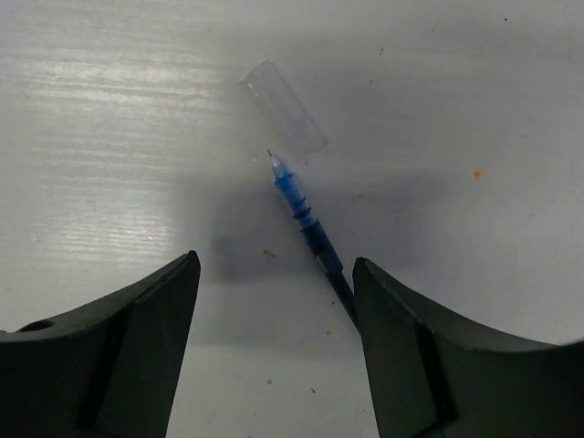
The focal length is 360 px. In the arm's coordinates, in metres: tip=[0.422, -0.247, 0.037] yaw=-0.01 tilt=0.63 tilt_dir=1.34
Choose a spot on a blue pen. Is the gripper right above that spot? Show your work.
Blue pen: pixel (317, 239)
Where the gripper would land: (271, 246)
Offset right in the image ≈ 0.021 m
Offset up in the image ≈ 0.004 m
Image right, in the arm's axes = (cos(yaw), sin(yaw)) = (cos(-0.01), sin(-0.01)) = (1.000, -0.010)
Image up, in the arm's axes = (-sin(yaw), cos(yaw)) = (0.010, 1.000)
Move = offset right × image right + offset up × image up = 0.021 × (1.000, -0.010) + 0.004 × (0.010, 1.000) = (0.021, 0.004) m
Target = tip + move = (0.422, -0.247) + (0.021, 0.004) = (0.443, -0.243) m
Distance to move = √(0.021² + 0.004²) = 0.021 m
Lined up (within 0.02 m)? 0.021 ≥ 0.02, so no
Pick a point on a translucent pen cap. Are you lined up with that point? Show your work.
Translucent pen cap: pixel (265, 86)
Where the gripper would land: (271, 246)
Offset right in the image ≈ -0.003 m
Offset up in the image ≈ 0.071 m
Image right, in the arm's axes = (cos(yaw), sin(yaw)) = (cos(-0.01), sin(-0.01)) = (1.000, -0.010)
Image up, in the arm's axes = (-sin(yaw), cos(yaw)) = (0.010, 1.000)
Move = offset right × image right + offset up × image up = -0.003 × (1.000, -0.010) + 0.071 × (0.010, 1.000) = (-0.002, 0.071) m
Target = tip + move = (0.422, -0.247) + (-0.002, 0.071) = (0.420, -0.176) m
Distance to move = √((-0.002)² + 0.071²) = 0.071 m
Lined up (within 0.02 m)? 0.071 ≥ 0.02, so no
